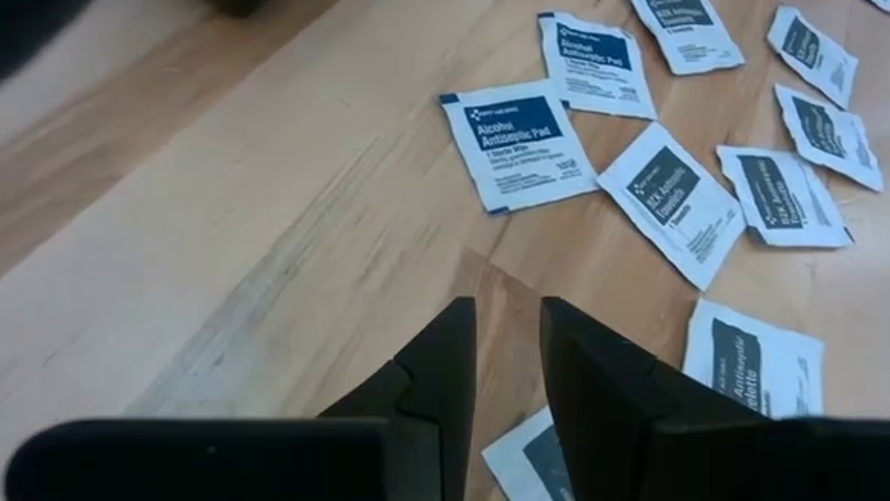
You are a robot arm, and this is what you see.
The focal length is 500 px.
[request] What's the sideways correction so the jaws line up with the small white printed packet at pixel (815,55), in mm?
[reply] 185 millimetres right
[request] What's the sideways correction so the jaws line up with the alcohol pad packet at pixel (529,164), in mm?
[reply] 13 millimetres right
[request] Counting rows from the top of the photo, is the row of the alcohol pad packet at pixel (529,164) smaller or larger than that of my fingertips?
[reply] smaller
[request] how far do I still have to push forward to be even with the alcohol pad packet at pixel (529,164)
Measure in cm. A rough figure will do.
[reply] 8 centimetres
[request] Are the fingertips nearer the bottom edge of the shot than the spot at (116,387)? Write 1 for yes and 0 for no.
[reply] 0
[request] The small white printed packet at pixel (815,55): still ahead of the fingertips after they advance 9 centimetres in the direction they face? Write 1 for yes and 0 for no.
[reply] 1
